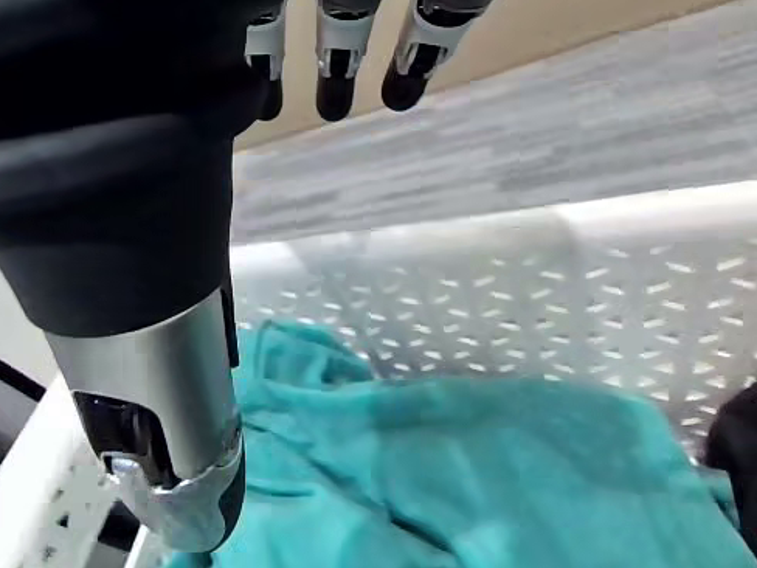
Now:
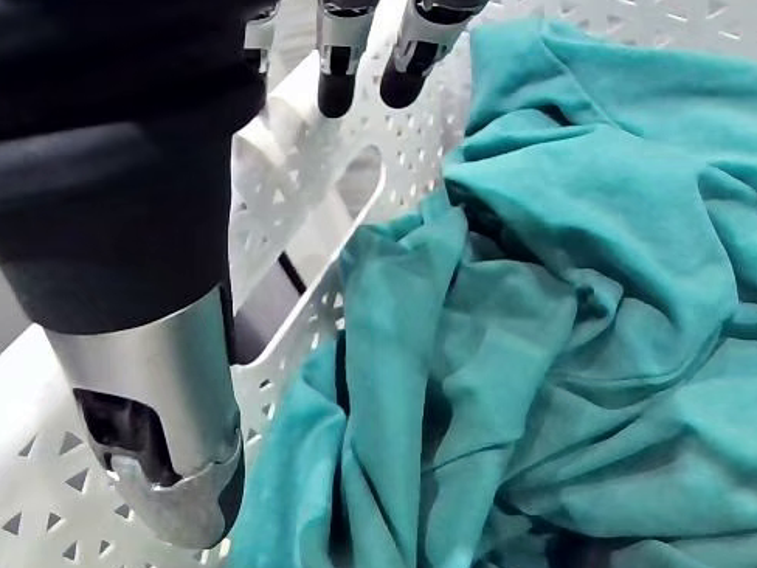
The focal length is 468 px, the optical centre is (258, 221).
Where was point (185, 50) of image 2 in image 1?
on the gripper
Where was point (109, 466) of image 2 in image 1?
on the gripper
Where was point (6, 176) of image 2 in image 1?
on the gripper
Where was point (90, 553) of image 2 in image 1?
out of view
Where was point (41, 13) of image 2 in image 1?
on the gripper
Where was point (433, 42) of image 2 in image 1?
on the gripper
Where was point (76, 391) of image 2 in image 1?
on the gripper
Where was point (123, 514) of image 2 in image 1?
out of view
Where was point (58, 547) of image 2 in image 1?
out of view
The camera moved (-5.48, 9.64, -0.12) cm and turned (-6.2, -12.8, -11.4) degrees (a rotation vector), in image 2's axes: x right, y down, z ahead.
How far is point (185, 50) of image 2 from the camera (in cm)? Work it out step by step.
Same point in image 1: it moves with the camera, so can't triangulate
Depth ≈ 4.8 cm
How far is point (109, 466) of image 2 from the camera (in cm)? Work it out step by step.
Same point in image 1: it moves with the camera, so can't triangulate
Depth ≈ 7.1 cm
